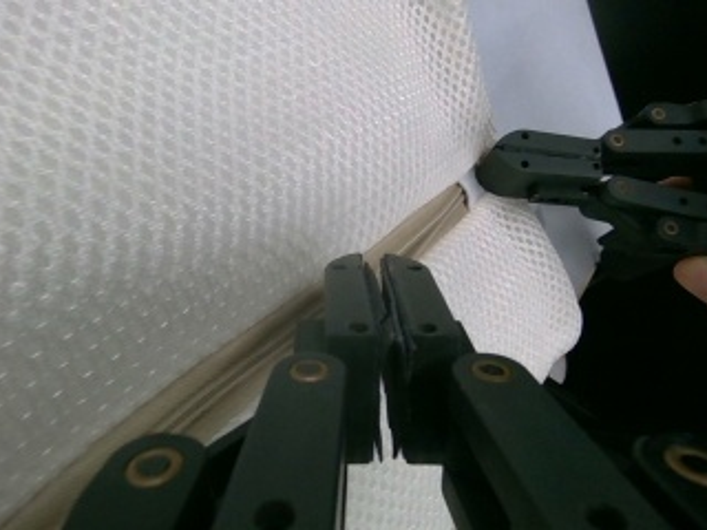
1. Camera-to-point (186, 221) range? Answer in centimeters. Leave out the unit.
10.8
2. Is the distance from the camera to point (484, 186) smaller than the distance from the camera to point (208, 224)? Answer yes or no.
No
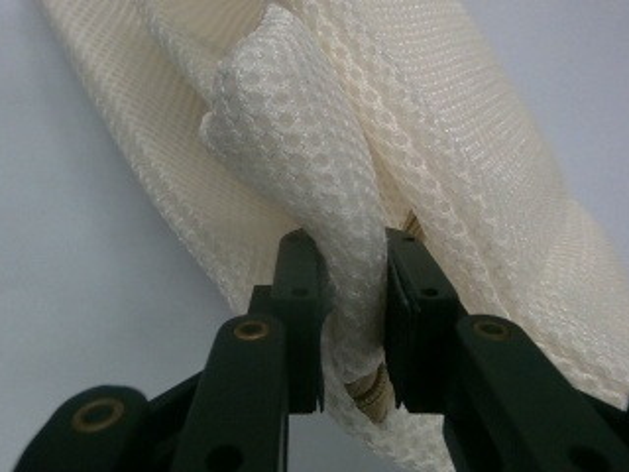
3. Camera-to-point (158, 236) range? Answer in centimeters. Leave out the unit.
18.5
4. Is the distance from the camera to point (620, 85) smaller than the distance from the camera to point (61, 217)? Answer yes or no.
No
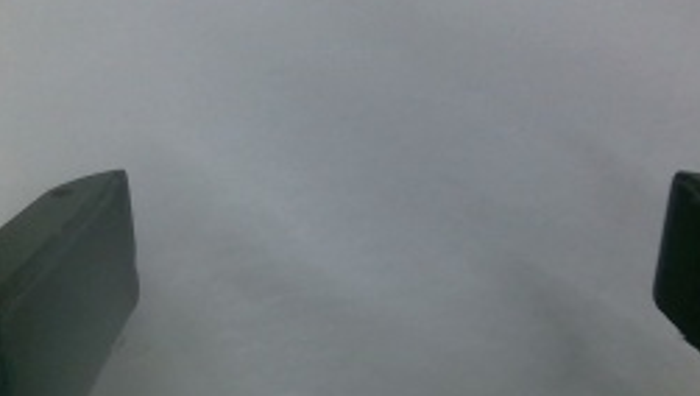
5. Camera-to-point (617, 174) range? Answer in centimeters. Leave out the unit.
13.6
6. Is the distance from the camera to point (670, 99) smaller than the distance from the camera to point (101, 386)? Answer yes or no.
No
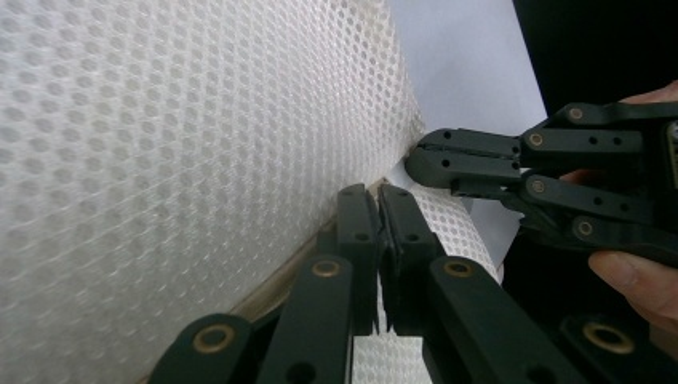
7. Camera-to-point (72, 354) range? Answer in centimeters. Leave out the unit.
7.5
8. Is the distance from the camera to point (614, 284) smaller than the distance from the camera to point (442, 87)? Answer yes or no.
Yes
